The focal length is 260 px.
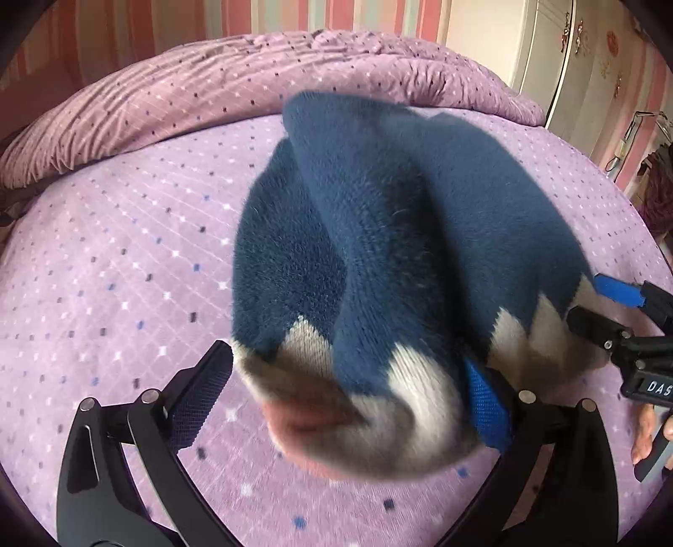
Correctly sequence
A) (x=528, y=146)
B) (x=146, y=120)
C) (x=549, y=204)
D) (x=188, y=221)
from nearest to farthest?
(x=549, y=204) < (x=188, y=221) < (x=146, y=120) < (x=528, y=146)

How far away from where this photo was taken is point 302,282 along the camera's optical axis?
0.122m

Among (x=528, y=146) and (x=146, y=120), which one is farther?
(x=528, y=146)

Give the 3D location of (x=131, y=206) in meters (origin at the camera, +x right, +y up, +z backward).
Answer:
(-0.269, 0.084, -0.258)

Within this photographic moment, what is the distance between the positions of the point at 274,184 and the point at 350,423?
0.147 m

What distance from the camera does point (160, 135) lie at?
369 millimetres

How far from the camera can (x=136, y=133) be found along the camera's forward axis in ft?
1.124

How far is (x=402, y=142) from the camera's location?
0.563 ft

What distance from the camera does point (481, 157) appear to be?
170 millimetres

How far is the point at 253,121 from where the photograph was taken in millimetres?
403

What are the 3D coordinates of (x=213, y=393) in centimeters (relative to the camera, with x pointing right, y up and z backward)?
(-4.9, -4.9, -8.7)

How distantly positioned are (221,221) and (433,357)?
0.751ft

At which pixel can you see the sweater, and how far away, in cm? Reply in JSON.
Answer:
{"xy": [400, 235], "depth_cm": 10.0}

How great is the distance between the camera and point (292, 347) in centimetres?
11.1

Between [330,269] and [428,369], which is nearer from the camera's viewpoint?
[428,369]

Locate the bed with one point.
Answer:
[105, 274]

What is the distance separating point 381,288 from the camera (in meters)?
0.089

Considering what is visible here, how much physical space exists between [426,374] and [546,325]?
10.8cm

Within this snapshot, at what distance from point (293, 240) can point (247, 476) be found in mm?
142
